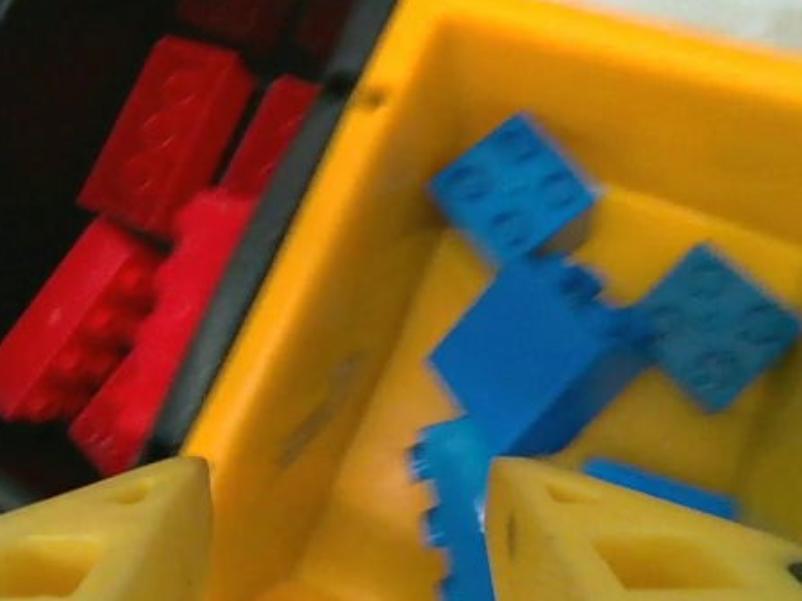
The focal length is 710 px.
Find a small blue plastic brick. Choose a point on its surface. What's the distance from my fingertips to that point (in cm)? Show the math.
Where the fingertips would meet: at (349, 493), depth ≈ 9.3 cm
Small blue plastic brick: at (724, 331), depth ≈ 17.5 cm
Ahead = object depth − fingertip depth = 17.5 − 9.3 = 8.2 cm
Right of the fingertips ≈ 9.4 cm
Down from the fingertips ≈ -0.9 cm
Total distance = √(ahead² + right² + down²) = √(8.2² + 9.4² + (-0.9)²) = 12.5 cm
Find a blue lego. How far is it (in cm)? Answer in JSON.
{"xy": [542, 353], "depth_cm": 16.1}
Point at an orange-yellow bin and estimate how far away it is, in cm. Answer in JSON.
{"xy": [770, 156], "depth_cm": 15.5}
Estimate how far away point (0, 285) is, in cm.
23.0
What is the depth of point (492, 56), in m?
0.17
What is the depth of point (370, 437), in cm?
20.8
